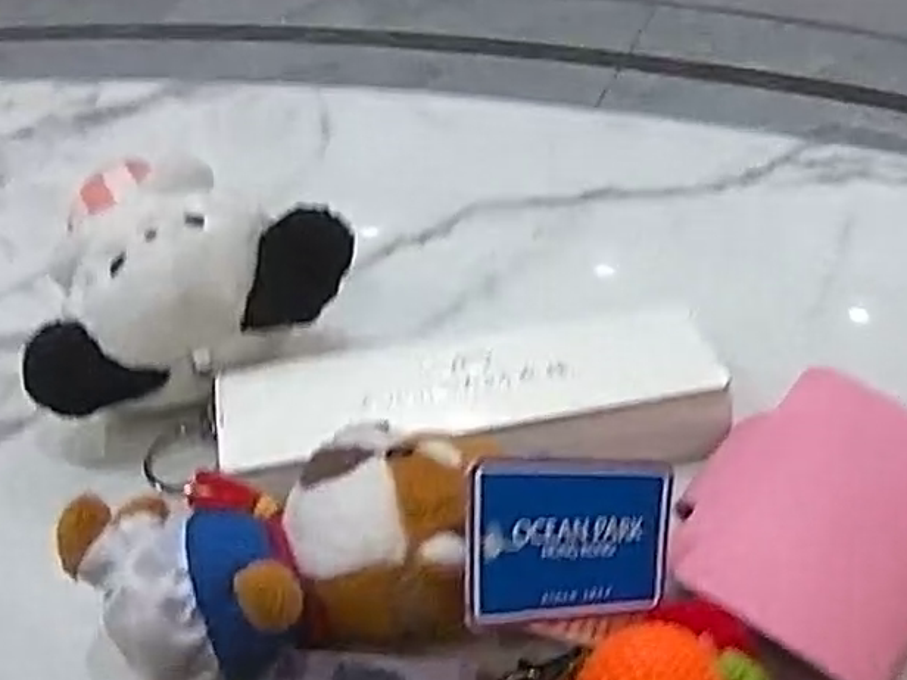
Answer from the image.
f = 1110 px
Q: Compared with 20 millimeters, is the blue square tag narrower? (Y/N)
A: N
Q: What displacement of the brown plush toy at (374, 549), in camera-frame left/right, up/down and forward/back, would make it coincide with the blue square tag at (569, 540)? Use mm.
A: right: 45 millimeters / up: 2 millimeters / forward: 6 millimeters
